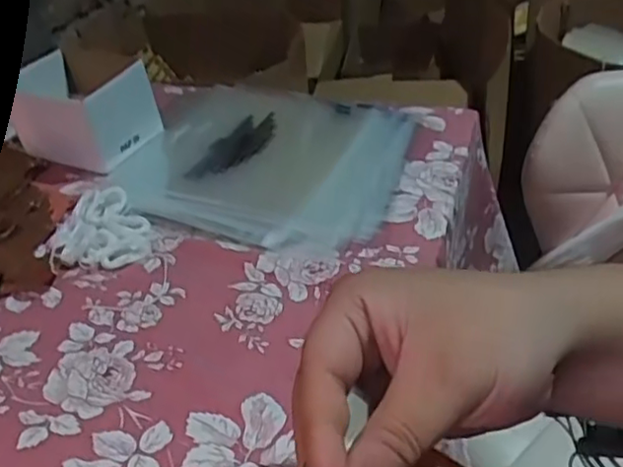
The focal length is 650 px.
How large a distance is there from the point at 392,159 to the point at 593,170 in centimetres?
38.6

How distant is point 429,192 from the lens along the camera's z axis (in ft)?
1.831

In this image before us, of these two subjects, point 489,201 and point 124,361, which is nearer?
point 124,361

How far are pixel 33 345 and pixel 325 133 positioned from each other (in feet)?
1.044

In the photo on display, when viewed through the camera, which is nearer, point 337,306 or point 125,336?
point 337,306

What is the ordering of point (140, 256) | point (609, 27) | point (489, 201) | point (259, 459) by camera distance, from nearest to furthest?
point (259, 459) → point (140, 256) → point (489, 201) → point (609, 27)

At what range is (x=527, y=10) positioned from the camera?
173.1cm

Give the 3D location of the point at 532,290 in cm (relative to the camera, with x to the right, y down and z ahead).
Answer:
(9.5, 2.4, 27.9)

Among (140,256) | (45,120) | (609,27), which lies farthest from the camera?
(609,27)

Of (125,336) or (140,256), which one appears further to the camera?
(140,256)

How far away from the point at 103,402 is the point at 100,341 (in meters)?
0.056

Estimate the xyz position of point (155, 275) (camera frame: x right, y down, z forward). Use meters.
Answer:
(-0.121, 0.032, 0.501)

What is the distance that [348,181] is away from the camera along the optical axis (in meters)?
0.564

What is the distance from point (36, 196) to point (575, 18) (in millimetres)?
1241

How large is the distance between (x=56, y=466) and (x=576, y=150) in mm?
715

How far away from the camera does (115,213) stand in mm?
554

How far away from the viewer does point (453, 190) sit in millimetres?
562

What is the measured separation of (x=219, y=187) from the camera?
1.841 ft

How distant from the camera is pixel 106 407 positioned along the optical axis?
40.9cm

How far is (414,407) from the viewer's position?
24.3 cm

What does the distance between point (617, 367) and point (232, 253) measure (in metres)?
0.302

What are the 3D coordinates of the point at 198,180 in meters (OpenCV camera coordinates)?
(-0.101, -0.047, 0.582)

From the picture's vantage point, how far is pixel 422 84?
5.416ft
